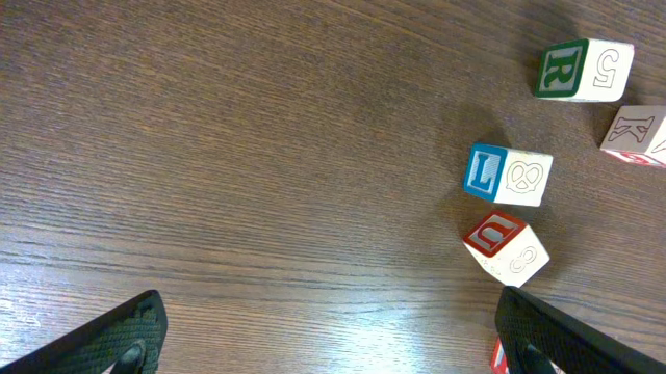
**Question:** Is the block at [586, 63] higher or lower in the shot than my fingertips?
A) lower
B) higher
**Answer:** B) higher

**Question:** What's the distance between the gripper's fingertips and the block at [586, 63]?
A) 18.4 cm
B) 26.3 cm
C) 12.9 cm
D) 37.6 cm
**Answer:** A) 18.4 cm

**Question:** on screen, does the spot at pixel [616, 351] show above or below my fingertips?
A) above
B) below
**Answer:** B) below

